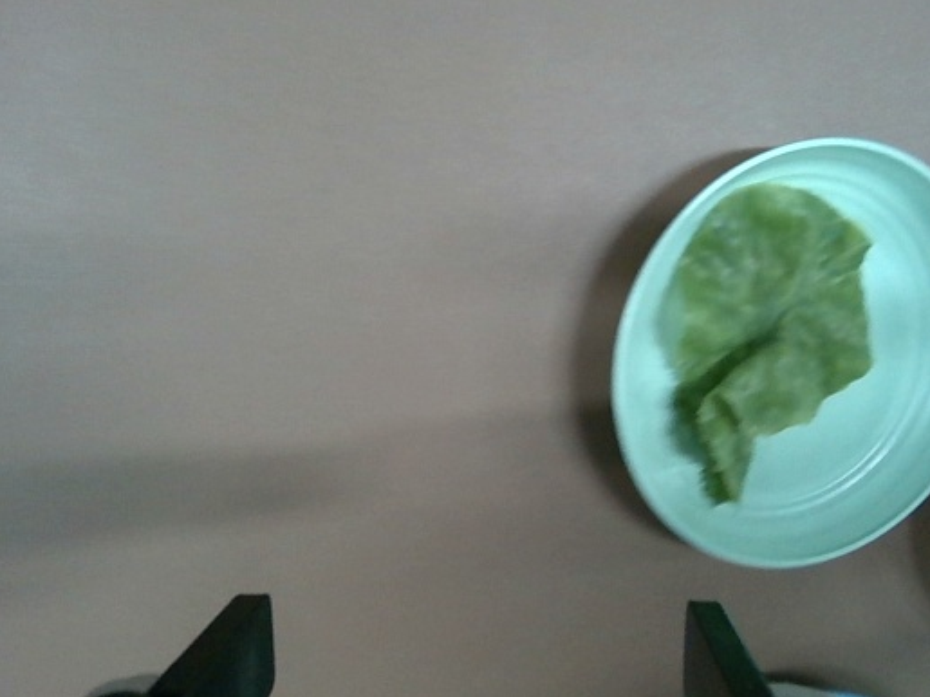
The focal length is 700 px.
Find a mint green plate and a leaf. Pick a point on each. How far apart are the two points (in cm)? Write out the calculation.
Mint green plate: at (833, 479), depth ≈ 35.3 cm
Leaf: at (773, 315), depth ≈ 31.4 cm
Offset in the image plane ≈ 9.2 cm
Depth offset = 35.3 − 31.4 = 3.9 cm
Distance = √(offset in the image plane² + depth offset²) = √(9.2² + 3.9²) = 10.0 cm
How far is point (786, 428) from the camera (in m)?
0.34
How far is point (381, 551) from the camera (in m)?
0.30
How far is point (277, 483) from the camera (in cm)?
28.6
